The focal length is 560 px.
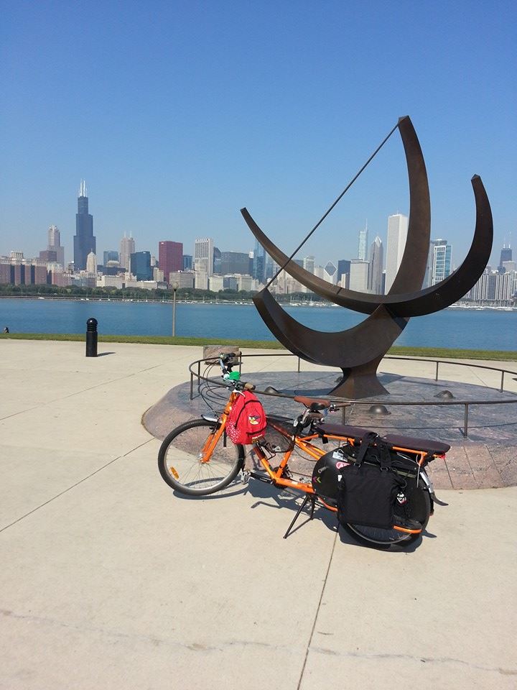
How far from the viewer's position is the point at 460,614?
9.26 ft

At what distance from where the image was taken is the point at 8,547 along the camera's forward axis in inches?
136

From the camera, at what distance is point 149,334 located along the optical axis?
4003 cm

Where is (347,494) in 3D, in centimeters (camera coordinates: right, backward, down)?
(53, -331, 89)

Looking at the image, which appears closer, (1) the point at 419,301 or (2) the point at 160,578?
(2) the point at 160,578

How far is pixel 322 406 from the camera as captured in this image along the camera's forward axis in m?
3.98

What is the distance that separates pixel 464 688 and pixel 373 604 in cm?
69

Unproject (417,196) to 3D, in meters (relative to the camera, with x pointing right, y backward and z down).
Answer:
(2.30, -8.03, -2.14)

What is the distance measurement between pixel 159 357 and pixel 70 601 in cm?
1091

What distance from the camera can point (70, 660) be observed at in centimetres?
239

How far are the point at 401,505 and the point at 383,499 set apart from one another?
0.64ft

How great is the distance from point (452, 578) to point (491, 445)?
81.5 inches

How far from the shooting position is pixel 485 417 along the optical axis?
21.3ft

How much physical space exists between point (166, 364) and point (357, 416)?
6.71m

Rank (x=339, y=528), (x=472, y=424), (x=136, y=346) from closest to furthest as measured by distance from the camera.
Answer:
(x=339, y=528) → (x=472, y=424) → (x=136, y=346)

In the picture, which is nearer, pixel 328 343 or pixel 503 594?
pixel 503 594

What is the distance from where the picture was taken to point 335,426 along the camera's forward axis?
3928 millimetres

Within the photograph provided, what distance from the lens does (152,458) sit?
5.40 meters

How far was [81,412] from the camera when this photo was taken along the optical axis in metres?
7.30

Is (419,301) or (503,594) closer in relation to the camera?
(503,594)

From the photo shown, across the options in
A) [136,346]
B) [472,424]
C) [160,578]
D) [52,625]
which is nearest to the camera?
[52,625]

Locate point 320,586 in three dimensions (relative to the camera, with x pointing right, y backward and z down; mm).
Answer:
(344, -3084, 1336)

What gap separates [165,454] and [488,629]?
2455 millimetres
